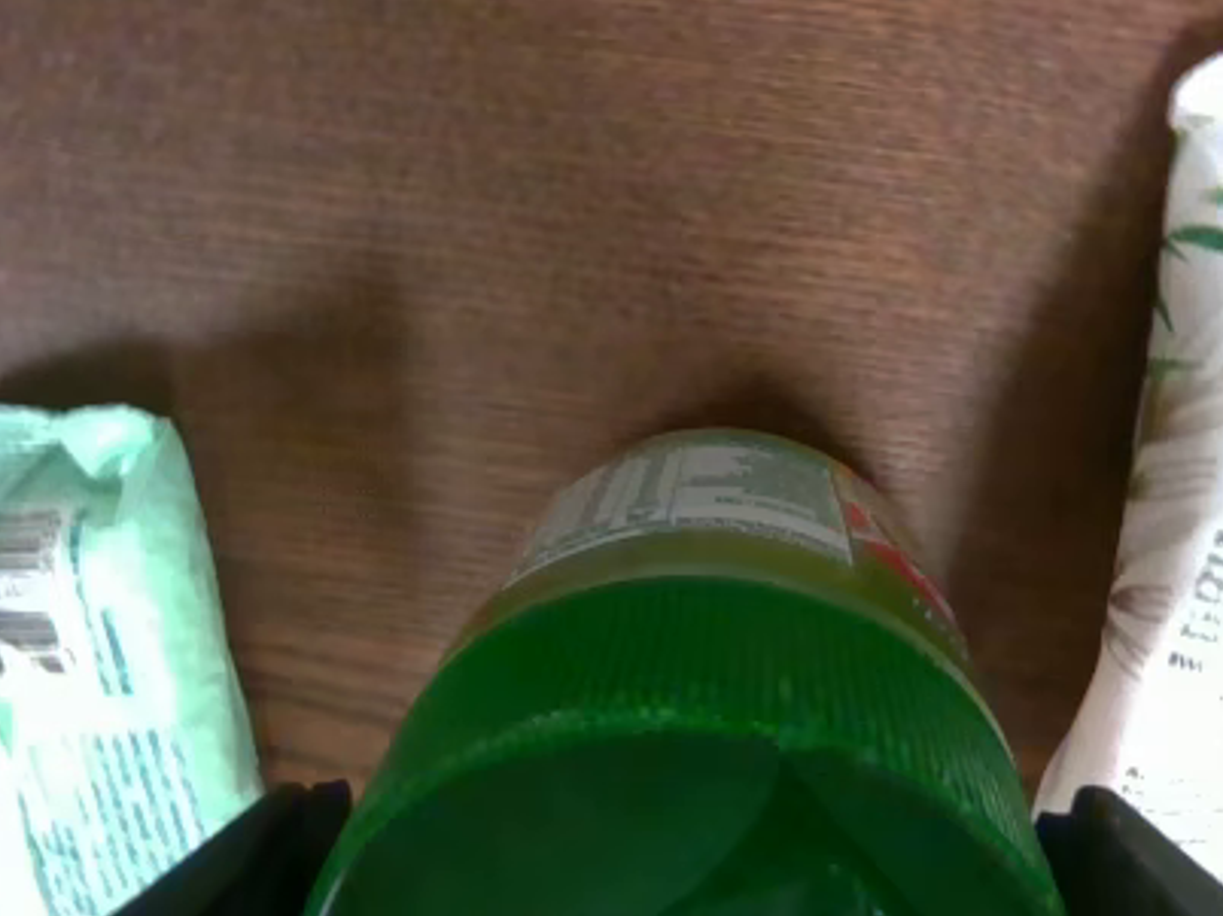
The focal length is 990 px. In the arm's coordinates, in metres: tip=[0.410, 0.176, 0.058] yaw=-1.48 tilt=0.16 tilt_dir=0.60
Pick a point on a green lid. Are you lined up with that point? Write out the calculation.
Green lid: pixel (692, 829)
Where the gripper would land: (670, 850)
Offset right in the image ≈ 0.002 m
Offset up in the image ≈ 0.016 m
Image right, in the arm's axes = (cos(yaw), sin(yaw)) = (cos(-1.48), sin(-1.48)) = (0.091, -0.996)
Image up, in the arm's axes = (-sin(yaw), cos(yaw)) = (0.996, 0.091)
Move = offset right · image right + offset up · image up = 0.002 · (0.091, -0.996) + 0.016 · (0.996, 0.091) = (0.016, -0.001) m
Target = tip + move = (0.410, 0.176) + (0.016, -0.001) = (0.426, 0.175) m
Distance to move = √(0.016² + (-0.001)²) = 0.016 m
Lined up (within 0.02 m)? 0.016 < 0.02, so yes
